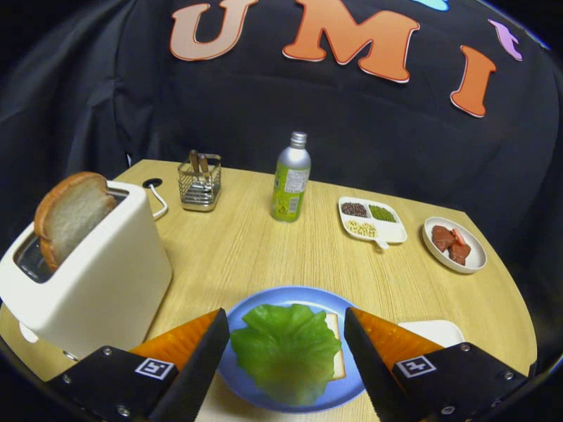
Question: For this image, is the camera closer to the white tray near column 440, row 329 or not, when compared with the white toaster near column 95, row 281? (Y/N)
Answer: N.

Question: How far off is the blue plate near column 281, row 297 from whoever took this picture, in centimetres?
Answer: About 28.7 centimetres.

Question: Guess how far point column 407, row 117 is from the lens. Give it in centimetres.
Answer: About 56.2 centimetres.

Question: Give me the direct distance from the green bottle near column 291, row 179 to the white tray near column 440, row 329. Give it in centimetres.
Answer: About 40.0 centimetres.

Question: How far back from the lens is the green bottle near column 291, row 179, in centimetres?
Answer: About 41.5 centimetres.

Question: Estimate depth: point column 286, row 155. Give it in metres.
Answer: About 0.404 metres.

